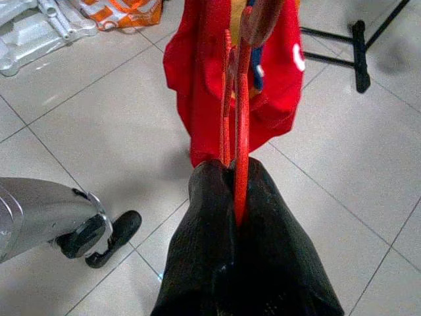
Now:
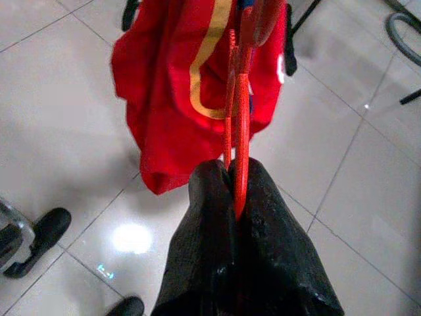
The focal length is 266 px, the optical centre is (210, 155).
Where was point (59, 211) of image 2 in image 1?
[132, 213]
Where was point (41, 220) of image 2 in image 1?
[118, 219]
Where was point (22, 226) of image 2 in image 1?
[105, 218]
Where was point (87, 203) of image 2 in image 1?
[155, 208]
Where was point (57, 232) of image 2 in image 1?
[129, 232]
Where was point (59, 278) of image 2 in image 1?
[128, 274]
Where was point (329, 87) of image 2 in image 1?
[410, 105]
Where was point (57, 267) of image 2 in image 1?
[127, 264]
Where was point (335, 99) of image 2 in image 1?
[419, 117]
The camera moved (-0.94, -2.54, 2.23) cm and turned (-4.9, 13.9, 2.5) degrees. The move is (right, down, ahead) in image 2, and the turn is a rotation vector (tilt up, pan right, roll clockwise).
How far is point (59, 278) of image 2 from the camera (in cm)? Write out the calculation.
Match in image 1: (128, 274)
Lens distortion: small
With the camera's turn undone = (128, 274) rotated by (4.9, -13.9, -2.5) degrees = (60, 264)
Parallax in y = 264 − 278 = -14 px
Pixels from centre = 264 − 155 = 109 px
Depth = (focal length × move down − pixels from centre × move ahead) ÷ parallax = (266 × (-2.54) − 109 × 2.23) ÷ (-14) = (-675.64 − 243.07) ÷ (-14) = -918.71 ÷ (-14) = 65.6 cm
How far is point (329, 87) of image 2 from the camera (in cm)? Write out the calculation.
Match in image 1: (410, 105)
Lens distortion: small
With the camera's turn undone = (410, 105) rotated by (4.9, -13.9, -2.5) degrees = (323, 83)
Parallax in x = 323 − 329 = -6 px, too small to triangulate
Depth by eye ≈ 107.9 cm
